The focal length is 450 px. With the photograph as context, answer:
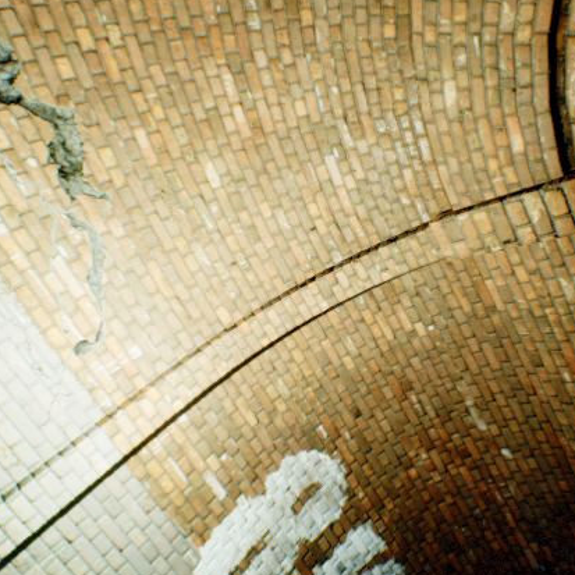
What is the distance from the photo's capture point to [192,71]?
10.9 ft

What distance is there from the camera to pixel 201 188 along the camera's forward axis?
12.0 ft

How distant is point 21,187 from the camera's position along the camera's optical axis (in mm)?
3127

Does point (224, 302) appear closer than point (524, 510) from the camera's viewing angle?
Yes

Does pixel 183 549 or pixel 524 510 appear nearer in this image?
pixel 183 549

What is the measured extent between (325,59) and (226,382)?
2718 millimetres

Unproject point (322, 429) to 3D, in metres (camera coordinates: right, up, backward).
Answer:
(0.35, -1.35, -4.26)

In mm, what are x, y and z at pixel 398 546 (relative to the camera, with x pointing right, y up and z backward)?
(1177, -2700, -4596)

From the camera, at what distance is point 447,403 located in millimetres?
4172

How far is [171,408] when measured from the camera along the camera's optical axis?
352cm

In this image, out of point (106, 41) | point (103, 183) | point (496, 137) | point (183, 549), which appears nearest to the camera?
point (496, 137)

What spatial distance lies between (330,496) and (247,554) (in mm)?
910

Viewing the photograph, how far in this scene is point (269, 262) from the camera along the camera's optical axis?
12.8 ft

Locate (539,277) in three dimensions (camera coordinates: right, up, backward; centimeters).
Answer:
(183, 7, -307)

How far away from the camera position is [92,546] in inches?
131

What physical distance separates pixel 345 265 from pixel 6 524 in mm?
2836

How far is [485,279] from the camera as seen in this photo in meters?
3.39

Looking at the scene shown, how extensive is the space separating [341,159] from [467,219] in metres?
1.11

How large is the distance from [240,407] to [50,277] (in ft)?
5.97

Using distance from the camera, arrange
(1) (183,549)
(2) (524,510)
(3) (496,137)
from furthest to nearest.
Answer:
1. (2) (524,510)
2. (1) (183,549)
3. (3) (496,137)

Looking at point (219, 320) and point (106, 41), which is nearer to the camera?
point (106, 41)

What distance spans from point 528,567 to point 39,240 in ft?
18.6

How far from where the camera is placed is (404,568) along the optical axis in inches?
183
